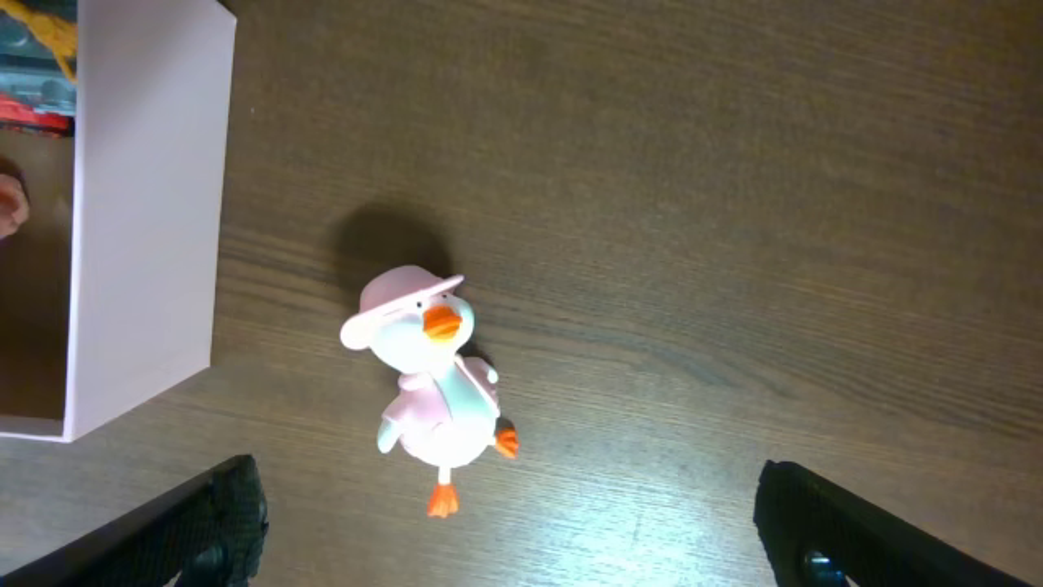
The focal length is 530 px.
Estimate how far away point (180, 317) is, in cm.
24.9
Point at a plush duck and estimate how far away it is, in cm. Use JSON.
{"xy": [411, 323], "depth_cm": 24.8}
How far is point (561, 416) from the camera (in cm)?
31.2
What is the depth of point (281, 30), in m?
0.274
